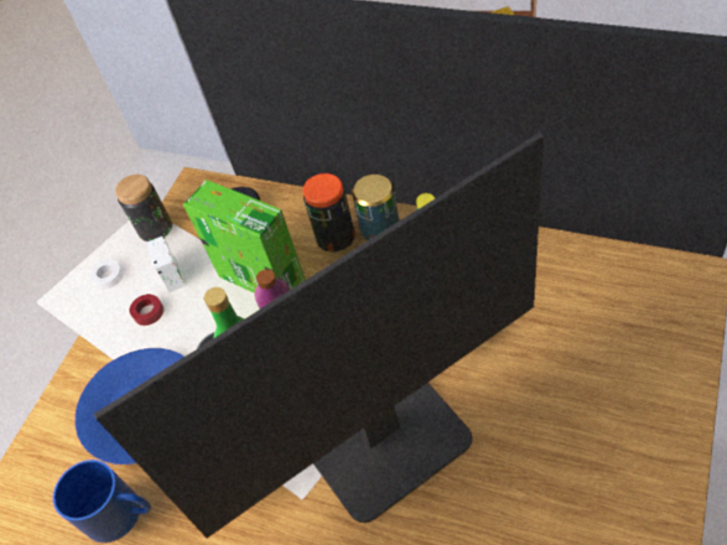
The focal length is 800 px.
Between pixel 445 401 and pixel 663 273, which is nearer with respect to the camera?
pixel 445 401

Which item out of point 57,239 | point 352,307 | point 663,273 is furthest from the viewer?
point 57,239

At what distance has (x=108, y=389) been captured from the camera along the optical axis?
133.6cm

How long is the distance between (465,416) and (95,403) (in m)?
0.605

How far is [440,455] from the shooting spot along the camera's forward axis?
3.869ft

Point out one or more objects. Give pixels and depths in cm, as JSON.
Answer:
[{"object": "monitor", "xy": [346, 362], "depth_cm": 98.1}, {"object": "can", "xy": [374, 204], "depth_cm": 136.9}, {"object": "box", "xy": [243, 237], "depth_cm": 127.0}]

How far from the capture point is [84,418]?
1301 millimetres

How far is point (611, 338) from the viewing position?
1267 millimetres

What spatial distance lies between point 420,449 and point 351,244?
43.2 centimetres

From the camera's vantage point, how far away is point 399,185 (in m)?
1.712

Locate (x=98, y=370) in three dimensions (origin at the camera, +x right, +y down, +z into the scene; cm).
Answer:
(-44.4, 16.5, 134.7)

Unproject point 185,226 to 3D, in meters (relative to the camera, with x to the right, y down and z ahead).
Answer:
(-0.343, -0.089, 1.549)

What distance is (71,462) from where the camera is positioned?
50.18 inches

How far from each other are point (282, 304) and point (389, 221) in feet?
1.986

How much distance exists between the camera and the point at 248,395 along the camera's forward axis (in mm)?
902

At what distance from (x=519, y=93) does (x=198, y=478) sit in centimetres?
86.1

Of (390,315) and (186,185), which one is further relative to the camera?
(186,185)

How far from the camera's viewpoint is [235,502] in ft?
3.413
